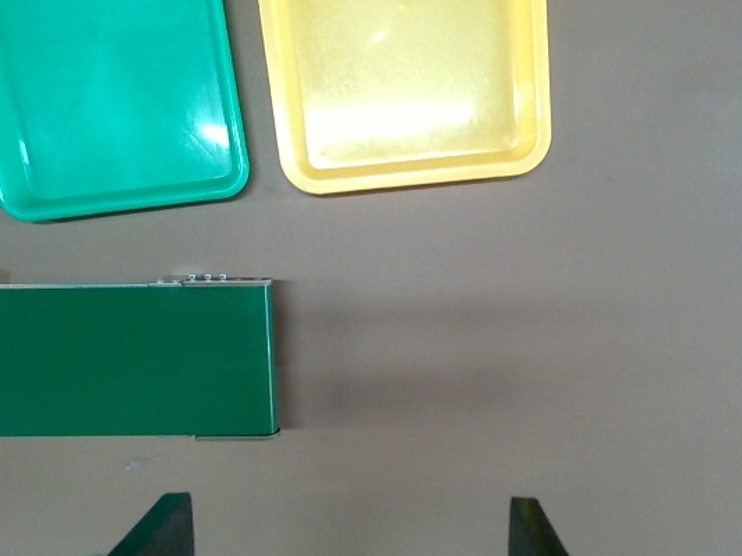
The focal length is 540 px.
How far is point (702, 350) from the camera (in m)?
0.592
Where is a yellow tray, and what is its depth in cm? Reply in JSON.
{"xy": [410, 81], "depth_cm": 53.1}
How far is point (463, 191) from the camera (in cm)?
55.4
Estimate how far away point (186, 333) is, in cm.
51.4
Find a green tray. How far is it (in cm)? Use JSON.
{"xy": [101, 81], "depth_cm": 52.8}
